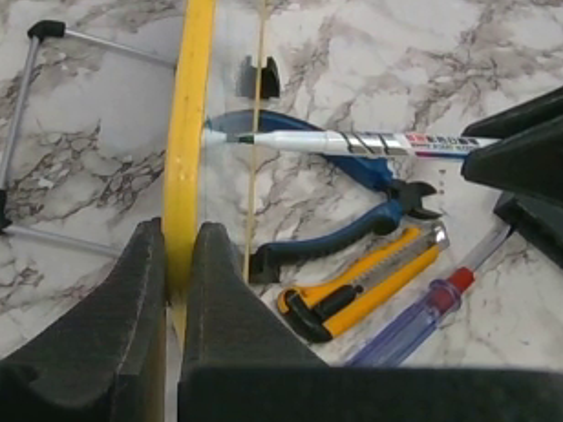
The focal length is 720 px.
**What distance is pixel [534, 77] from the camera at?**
65.5 cm from the camera.

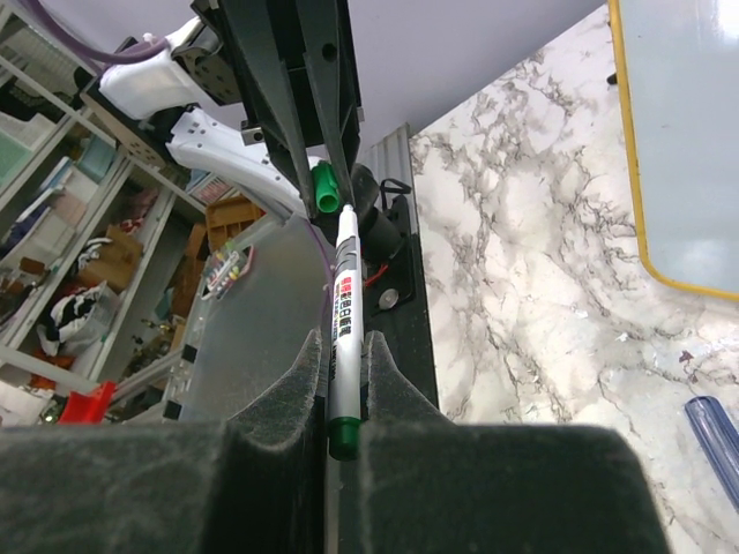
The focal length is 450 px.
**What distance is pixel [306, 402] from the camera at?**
8.8 cm from the camera.

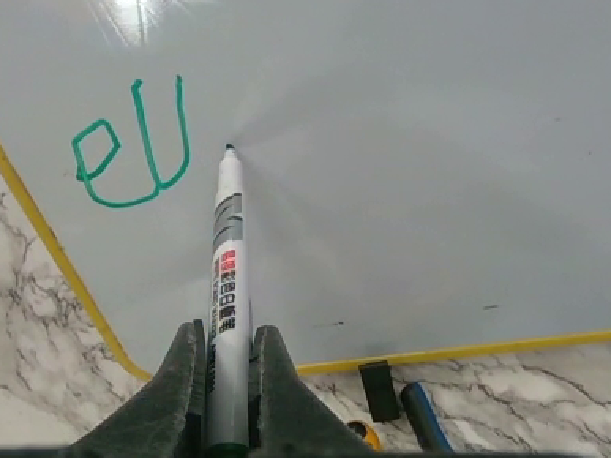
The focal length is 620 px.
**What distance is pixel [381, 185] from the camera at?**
22.8 cm from the camera.

